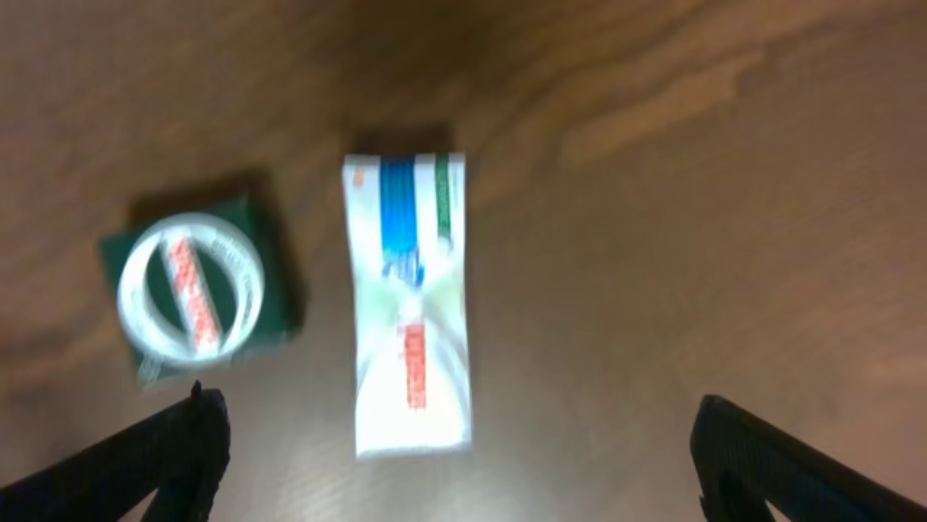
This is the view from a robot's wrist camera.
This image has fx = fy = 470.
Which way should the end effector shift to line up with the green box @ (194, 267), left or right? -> I'd say left.
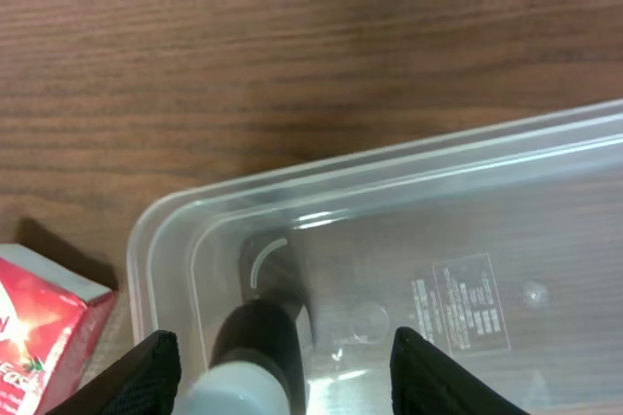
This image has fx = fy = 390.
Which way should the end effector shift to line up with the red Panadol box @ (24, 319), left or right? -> I'd say left.
